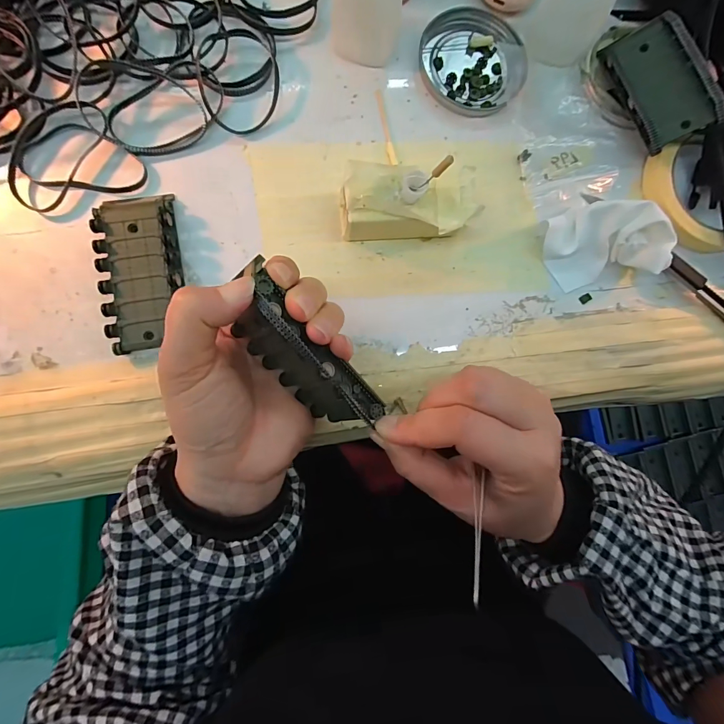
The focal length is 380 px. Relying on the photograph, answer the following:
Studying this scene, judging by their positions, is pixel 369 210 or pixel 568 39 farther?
pixel 568 39

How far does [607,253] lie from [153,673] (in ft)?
1.271

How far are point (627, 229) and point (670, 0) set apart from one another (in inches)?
6.63

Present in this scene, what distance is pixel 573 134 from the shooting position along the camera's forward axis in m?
0.255

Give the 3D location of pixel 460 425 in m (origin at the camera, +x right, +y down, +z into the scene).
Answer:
(0.045, 0.028, 0.172)

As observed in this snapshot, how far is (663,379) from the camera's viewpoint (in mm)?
265

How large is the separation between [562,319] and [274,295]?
0.203 metres

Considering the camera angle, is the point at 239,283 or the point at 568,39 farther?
the point at 568,39

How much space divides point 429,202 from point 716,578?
0.941ft

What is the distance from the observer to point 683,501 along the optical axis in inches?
22.29

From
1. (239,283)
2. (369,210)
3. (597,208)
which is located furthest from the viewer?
(597,208)

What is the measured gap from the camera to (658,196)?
26.5 cm

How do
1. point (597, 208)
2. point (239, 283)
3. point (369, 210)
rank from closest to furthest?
point (239, 283) → point (369, 210) → point (597, 208)

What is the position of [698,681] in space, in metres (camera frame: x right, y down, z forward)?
(0.212, 0.200, 0.245)

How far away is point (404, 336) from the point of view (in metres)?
0.252

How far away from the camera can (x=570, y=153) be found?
25.8cm

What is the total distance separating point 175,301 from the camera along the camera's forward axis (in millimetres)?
154

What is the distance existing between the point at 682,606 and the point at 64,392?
0.385 metres

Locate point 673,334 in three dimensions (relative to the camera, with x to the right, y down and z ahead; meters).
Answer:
(0.222, -0.020, 0.261)

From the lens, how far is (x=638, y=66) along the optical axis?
0.831 ft

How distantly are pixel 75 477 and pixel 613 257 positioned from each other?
0.372 m

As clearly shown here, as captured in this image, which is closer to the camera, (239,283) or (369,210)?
(239,283)

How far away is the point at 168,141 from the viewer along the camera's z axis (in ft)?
0.798
